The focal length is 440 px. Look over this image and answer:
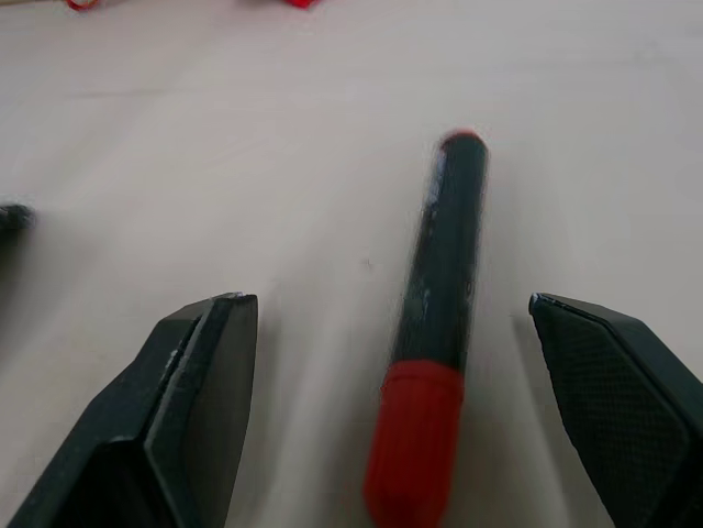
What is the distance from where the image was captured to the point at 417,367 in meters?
0.10

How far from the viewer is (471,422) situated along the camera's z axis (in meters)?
0.10

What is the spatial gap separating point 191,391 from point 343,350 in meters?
0.06

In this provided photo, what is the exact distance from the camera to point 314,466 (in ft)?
0.33

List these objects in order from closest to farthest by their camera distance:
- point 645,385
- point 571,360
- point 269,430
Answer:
point 645,385 → point 571,360 → point 269,430

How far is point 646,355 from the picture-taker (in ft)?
0.21

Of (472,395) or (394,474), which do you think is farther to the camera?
(472,395)

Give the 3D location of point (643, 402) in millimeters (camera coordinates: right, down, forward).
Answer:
(44, 20, 62)

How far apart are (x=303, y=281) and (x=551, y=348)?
76mm

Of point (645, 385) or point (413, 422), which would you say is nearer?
point (645, 385)

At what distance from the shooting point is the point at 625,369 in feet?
0.21

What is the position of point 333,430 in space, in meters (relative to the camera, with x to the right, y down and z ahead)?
(-0.002, 0.041, 0.105)

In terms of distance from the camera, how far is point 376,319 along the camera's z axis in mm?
127

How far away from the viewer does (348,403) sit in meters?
0.11

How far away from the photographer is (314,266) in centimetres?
14.4

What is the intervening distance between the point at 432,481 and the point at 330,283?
68 millimetres
